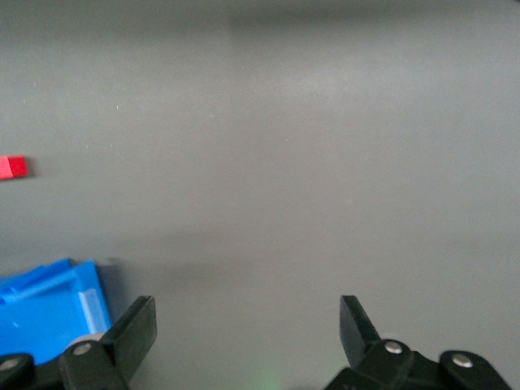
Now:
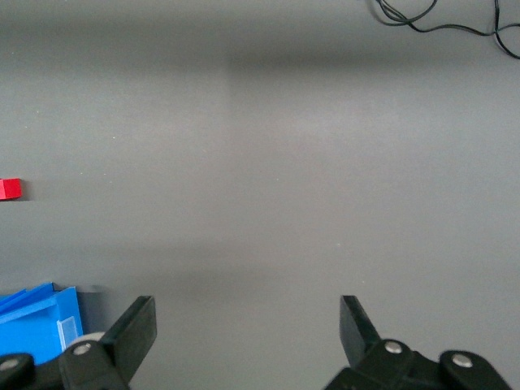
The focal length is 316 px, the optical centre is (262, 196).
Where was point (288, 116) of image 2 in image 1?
[294, 74]
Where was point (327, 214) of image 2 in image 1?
[337, 172]
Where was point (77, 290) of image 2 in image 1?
[95, 263]
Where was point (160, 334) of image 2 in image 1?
[179, 300]
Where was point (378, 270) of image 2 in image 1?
[388, 224]
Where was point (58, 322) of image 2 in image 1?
[81, 293]
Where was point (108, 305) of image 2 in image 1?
[126, 276]
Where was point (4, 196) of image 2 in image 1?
[10, 173]
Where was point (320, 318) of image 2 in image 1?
[334, 274]
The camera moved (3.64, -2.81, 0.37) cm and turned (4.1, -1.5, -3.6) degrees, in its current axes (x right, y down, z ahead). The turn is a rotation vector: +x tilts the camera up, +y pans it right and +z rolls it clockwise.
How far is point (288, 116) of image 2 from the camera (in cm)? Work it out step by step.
In image 1: (294, 74)
Lens distortion: small
Corrected for the turn = (294, 74) rotated by (-4.1, 1.5, 3.6) degrees = (308, 101)
Disparity in x = 308 - 288 = 20 px
Pixels from centre = 308 - 262 = 46 px
Depth = (focal length · move right - pixels from centre · move ahead) / disparity = (316 · 3.64 - 46 · 0.37) / 20 = (1150.24 - 17.02) / 20 = 1133.22 / 20 = 56.7 cm
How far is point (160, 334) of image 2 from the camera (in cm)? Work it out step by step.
In image 1: (179, 300)
Lens distortion: small
Corrected for the turn = (179, 300) rotated by (-4.1, 1.5, 3.6) degrees = (179, 320)
Disparity in x = 179 - 160 = 19 px
Pixels from centre = 179 - 262 = -83 px
Depth = (focal length · move right - pixels from centre · move ahead) / disparity = (316 · 3.64 - (-83) · 0.37) / 19 = (1150.24 - (-30.71)) / 19 = 1180.95 / 19 = 62.2 cm
